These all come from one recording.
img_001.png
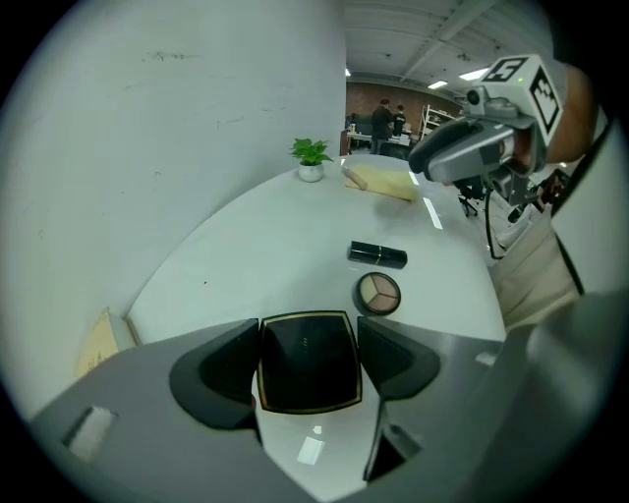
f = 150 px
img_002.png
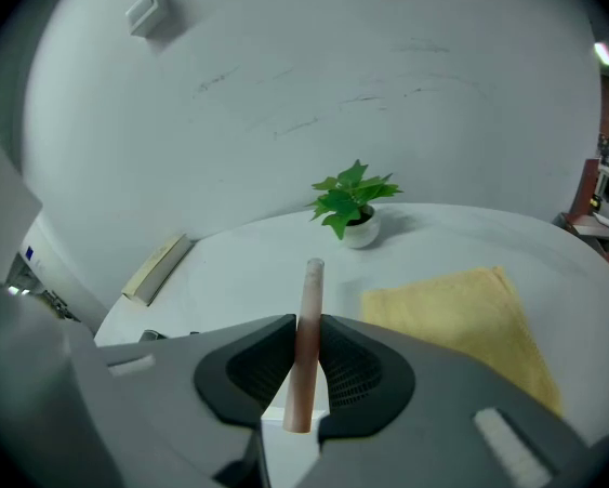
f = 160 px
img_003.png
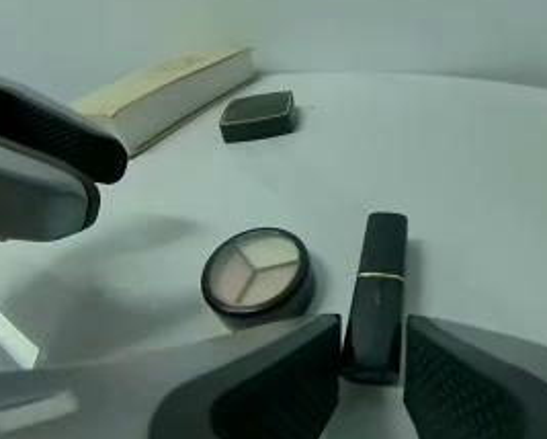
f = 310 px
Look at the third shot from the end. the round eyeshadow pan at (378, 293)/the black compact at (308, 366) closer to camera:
the black compact
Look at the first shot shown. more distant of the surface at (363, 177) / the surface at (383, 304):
the surface at (363, 177)
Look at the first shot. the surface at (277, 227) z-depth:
0.239 m
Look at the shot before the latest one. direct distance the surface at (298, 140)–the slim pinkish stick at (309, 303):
0.295 m
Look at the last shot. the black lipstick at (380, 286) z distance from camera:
0.124 m
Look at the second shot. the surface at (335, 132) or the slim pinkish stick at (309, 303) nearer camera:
the slim pinkish stick at (309, 303)
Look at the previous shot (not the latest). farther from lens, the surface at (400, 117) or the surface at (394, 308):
the surface at (400, 117)
